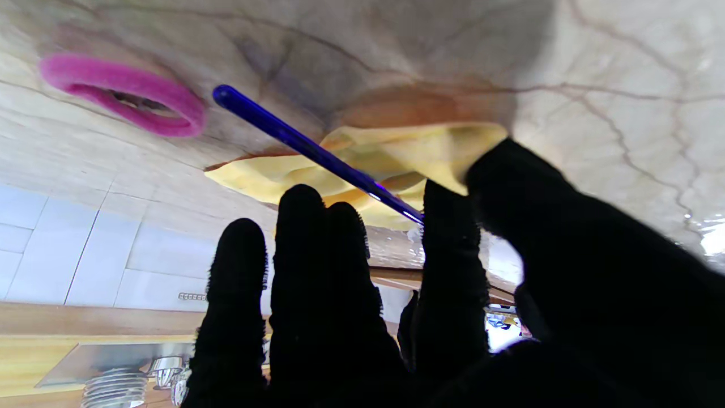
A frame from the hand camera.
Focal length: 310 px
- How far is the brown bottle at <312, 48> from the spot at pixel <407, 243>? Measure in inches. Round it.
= no brown bottle visible
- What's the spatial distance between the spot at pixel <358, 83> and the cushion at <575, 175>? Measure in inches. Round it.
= no cushion in view
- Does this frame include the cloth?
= yep
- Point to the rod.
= <308, 148>
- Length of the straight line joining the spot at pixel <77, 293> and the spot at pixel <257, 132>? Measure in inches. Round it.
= 16
